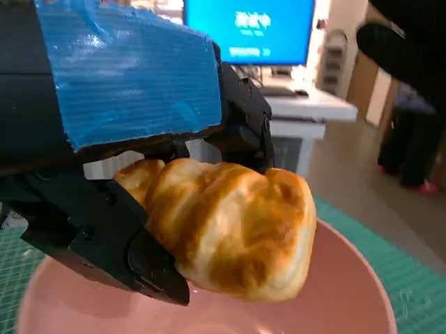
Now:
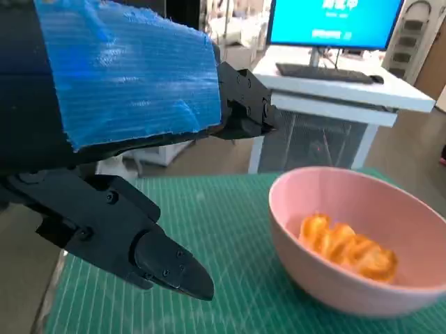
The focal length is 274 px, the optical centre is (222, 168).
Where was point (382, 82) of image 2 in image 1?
[307, 96]
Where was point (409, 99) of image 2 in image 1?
[333, 109]
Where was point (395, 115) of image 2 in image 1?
[324, 126]
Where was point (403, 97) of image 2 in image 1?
[327, 107]
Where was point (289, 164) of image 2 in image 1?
hidden
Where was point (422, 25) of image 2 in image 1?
[342, 52]
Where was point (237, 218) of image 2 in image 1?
hidden
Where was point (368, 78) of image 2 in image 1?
[294, 92]
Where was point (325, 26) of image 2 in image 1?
[241, 44]
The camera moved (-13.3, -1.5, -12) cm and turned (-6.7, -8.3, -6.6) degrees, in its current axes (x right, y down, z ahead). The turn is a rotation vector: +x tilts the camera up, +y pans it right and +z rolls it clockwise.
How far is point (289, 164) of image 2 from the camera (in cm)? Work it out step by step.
Same point in image 1: hidden, so can't triangulate
Depth by eye ~ 167.6 cm
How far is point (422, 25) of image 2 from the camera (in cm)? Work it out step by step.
Same point in image 1: (342, 52)
Lens distortion: small
Without the rotation = (342, 52) rotated by (6.7, 8.3, 6.6) degrees = (419, 19)
Disparity in y = 19 - 25 = -6 px, too small to triangulate
Depth by eye ~ 368.6 cm
